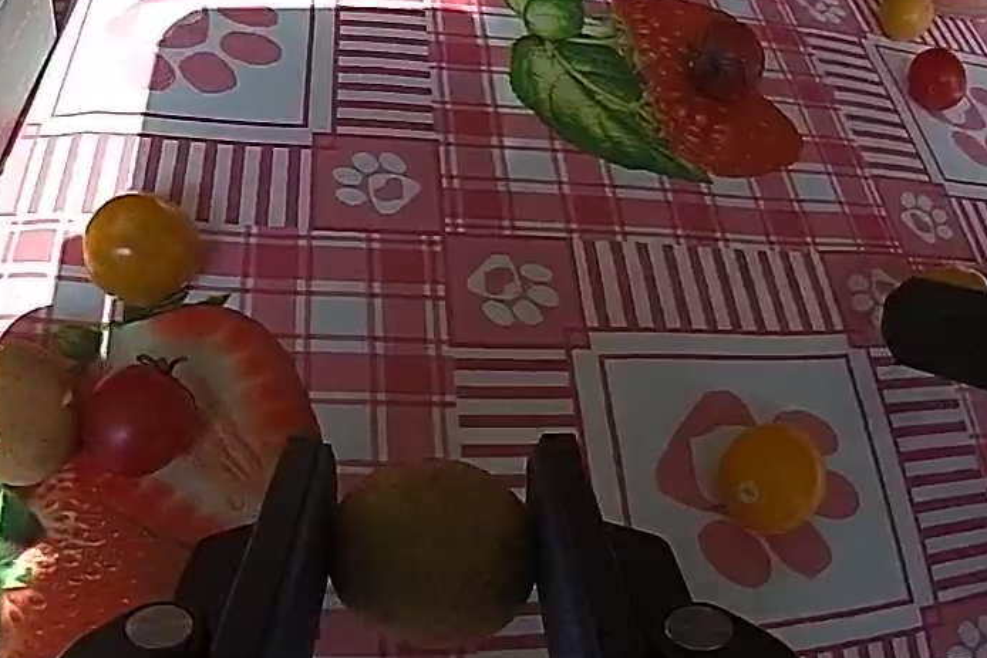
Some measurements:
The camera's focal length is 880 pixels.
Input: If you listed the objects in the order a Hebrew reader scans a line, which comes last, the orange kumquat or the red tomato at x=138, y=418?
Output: the red tomato
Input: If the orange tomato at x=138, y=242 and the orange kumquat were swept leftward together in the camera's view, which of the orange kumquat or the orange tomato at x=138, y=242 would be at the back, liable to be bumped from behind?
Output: the orange kumquat
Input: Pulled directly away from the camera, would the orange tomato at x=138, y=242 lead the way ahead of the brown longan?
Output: yes
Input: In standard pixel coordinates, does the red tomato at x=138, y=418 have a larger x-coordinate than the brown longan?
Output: no
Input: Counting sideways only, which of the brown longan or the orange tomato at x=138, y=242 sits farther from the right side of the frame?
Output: the orange tomato
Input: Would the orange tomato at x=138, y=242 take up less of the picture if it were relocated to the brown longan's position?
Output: no
